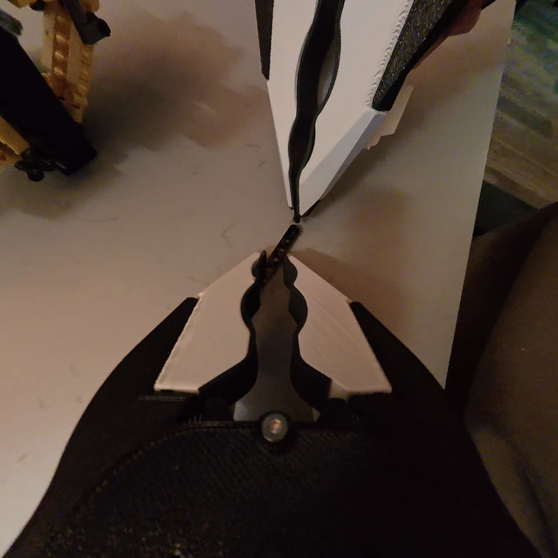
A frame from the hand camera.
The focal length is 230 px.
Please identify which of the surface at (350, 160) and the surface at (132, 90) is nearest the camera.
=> the surface at (350, 160)
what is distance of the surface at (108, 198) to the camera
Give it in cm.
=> about 14.8 centimetres
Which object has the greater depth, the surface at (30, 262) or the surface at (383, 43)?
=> the surface at (30, 262)
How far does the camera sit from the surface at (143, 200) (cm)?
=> about 15.2 centimetres
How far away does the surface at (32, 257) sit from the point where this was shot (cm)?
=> about 13.1 centimetres
